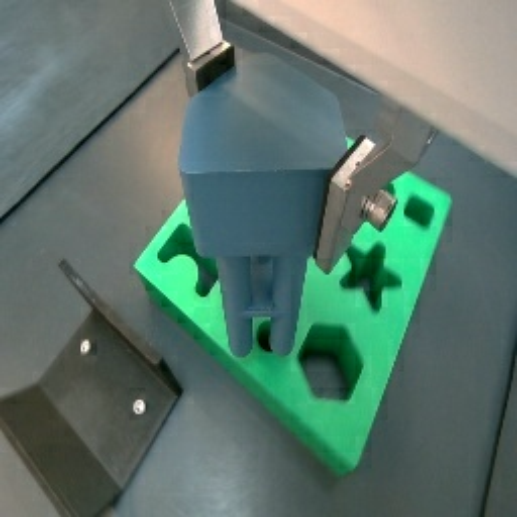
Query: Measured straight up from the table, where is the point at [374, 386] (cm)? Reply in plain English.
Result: Its height is 5.0 cm.
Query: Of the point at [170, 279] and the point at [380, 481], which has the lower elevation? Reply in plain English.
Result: It's the point at [380, 481].
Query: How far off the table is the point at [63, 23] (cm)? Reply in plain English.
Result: It's 8.0 cm up.
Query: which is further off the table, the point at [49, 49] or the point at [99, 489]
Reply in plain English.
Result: The point at [49, 49] is higher.
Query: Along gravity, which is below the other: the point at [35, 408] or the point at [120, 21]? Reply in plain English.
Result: It's the point at [35, 408].
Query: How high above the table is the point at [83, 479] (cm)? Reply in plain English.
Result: It's 2.0 cm up.
